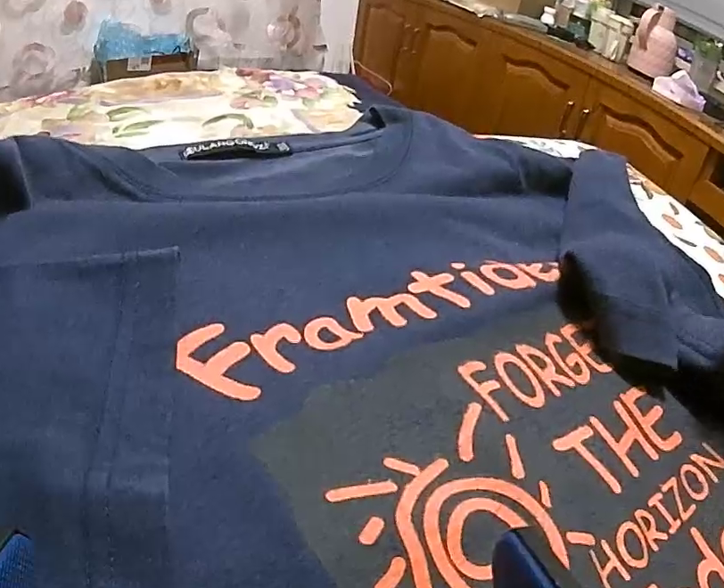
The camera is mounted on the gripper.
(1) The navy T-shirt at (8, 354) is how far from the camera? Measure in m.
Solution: 0.145
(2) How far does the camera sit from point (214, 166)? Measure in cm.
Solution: 26.6
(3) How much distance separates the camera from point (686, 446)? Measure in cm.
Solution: 18.4
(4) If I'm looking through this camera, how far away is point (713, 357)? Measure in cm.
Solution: 20.9
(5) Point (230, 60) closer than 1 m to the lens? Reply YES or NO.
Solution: NO.
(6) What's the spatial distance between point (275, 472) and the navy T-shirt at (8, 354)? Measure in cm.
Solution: 9.3
